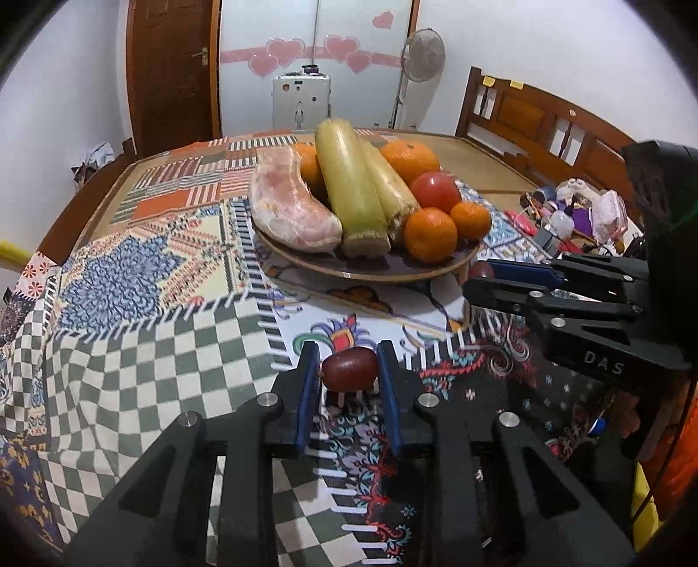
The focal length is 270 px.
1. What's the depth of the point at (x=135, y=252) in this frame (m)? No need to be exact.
It's roughly 0.19 meters from the lens.
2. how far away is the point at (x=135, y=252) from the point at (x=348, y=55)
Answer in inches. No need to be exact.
Roughly 84 inches.
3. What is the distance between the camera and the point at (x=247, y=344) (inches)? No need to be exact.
The camera is 6 inches from the point at (x=247, y=344).
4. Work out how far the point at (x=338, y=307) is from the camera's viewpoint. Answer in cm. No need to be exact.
About 17 centimeters.
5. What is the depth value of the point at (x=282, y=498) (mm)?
85 millimeters or so.
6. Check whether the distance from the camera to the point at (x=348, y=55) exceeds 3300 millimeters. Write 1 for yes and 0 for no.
0
